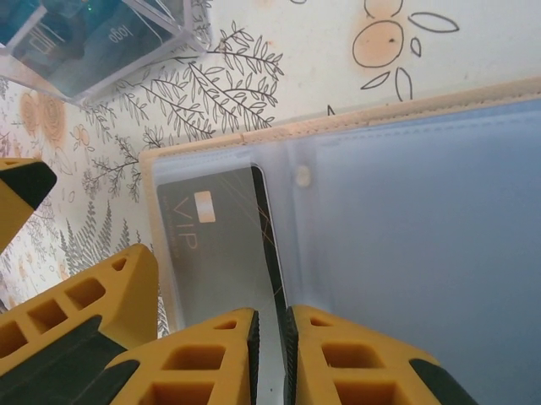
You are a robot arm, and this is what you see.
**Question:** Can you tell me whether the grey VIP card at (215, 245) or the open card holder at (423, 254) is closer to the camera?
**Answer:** open card holder

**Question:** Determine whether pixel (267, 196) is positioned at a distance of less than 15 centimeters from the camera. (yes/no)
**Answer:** Yes.

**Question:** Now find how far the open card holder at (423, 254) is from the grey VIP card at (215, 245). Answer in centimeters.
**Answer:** 7.3

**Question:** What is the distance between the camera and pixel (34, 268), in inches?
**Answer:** 11.8

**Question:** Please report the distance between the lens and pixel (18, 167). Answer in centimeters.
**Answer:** 16.8

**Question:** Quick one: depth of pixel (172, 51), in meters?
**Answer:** 0.129

